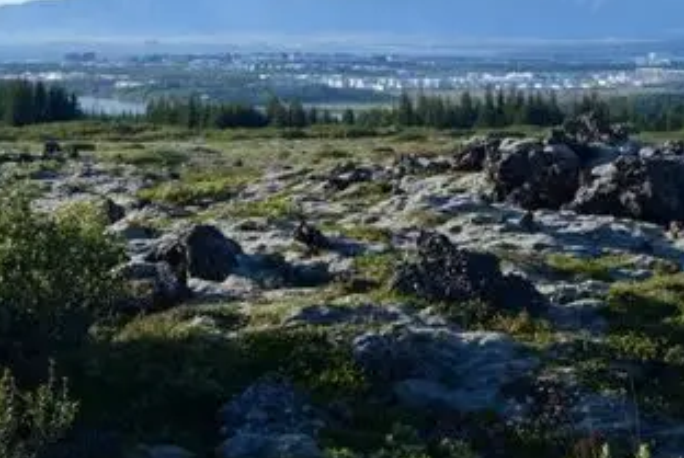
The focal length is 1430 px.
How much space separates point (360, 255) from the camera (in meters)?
43.1

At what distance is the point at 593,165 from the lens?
57215 millimetres

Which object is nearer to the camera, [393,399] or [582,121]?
[393,399]

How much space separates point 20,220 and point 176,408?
550cm

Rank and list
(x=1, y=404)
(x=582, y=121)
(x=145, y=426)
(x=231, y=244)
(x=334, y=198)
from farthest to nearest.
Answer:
(x=582, y=121) → (x=334, y=198) → (x=231, y=244) → (x=145, y=426) → (x=1, y=404)

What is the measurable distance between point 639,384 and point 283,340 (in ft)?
26.9

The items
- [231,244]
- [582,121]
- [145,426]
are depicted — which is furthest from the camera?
[582,121]

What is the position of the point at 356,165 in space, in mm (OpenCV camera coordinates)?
(685, -3086, 69562)

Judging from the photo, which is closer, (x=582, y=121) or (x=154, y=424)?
(x=154, y=424)

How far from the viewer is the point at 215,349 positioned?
33708 millimetres

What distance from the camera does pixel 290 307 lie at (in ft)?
120

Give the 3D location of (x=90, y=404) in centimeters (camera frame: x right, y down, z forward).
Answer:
(-540, 377, 3094)

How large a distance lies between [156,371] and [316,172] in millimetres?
37093

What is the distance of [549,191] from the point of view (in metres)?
53.9

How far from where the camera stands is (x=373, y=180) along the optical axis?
62220 mm

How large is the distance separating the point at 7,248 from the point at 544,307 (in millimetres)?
13690

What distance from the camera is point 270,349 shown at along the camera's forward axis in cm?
3366

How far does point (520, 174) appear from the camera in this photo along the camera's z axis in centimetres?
5494

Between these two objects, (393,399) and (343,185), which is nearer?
(393,399)

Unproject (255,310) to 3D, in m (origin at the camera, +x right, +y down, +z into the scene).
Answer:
(-2.22, 2.07, 36.79)

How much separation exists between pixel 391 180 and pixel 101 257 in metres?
30.3

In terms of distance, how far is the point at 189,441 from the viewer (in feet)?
98.7

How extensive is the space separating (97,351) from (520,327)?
10.1 m
